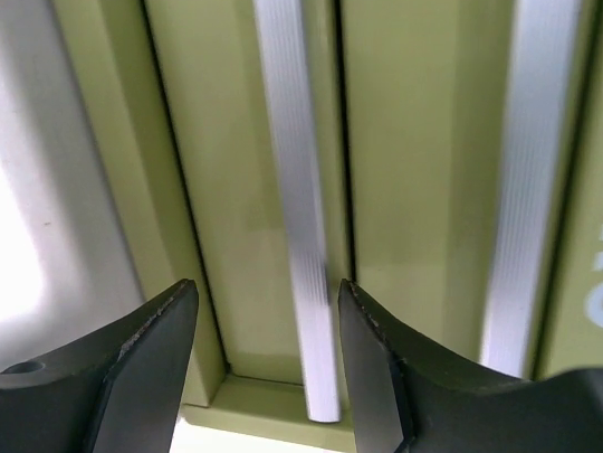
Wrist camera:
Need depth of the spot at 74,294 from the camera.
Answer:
13.5 cm
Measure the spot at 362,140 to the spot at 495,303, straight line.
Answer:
6.3 cm
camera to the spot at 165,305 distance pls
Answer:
11.5 cm
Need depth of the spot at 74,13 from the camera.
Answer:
12.3 cm
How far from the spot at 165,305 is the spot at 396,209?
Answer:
7.6 cm
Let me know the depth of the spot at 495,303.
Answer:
13.2 cm
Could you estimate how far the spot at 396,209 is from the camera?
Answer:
14.0 cm
